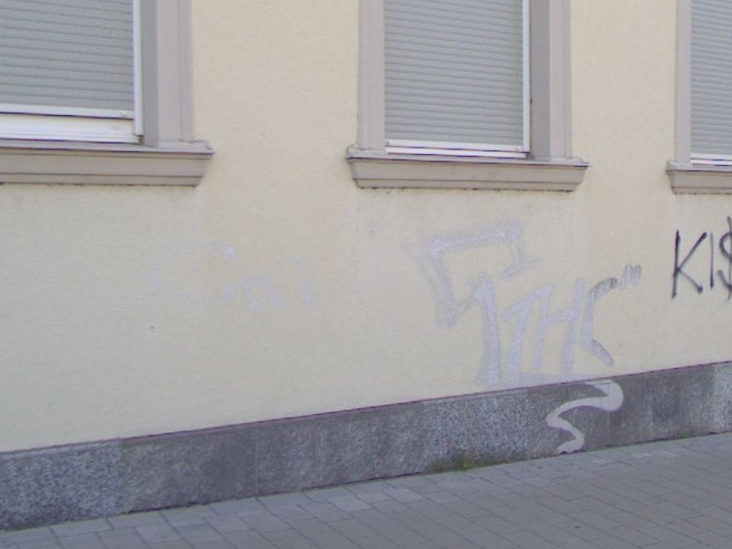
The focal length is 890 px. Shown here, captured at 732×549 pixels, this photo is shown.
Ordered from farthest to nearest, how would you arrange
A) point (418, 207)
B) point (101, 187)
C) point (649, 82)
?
point (649, 82) → point (418, 207) → point (101, 187)

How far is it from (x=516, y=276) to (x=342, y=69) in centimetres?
160

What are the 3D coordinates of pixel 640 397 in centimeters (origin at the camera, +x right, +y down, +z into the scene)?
(178, 77, 577)

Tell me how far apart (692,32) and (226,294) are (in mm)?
3903

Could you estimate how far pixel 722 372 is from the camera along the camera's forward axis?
6.18m

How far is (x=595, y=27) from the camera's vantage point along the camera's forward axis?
217 inches

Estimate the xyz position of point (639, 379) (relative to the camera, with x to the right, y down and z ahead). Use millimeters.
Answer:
(1789, 657, 5784)

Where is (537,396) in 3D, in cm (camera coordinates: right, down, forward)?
(103, 70, 534)

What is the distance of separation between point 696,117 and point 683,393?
74.2 inches

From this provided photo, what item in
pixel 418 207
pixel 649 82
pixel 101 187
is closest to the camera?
pixel 101 187

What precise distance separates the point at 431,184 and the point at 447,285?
56cm

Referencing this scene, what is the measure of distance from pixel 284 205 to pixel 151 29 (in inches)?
40.2

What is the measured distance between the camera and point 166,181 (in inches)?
166

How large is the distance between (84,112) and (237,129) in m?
0.71

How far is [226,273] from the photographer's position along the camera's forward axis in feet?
14.4

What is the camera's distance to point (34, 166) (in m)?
3.89

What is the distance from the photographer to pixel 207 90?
431cm

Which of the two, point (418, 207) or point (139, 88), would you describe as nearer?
point (139, 88)

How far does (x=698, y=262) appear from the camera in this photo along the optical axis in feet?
19.9

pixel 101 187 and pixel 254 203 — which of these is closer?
pixel 101 187

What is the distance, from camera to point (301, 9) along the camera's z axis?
14.8 ft

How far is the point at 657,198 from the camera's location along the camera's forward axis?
19.1ft
